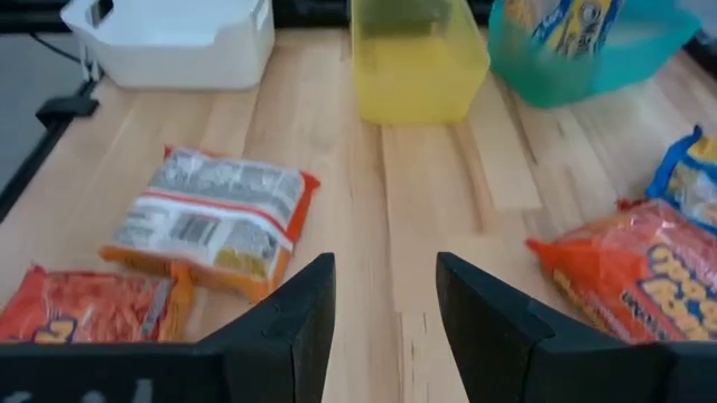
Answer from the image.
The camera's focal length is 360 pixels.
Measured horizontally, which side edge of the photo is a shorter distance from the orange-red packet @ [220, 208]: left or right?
Left.

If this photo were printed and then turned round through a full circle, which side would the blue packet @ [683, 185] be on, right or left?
Right.

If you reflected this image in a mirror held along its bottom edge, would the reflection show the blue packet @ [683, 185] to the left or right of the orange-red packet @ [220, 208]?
Right.

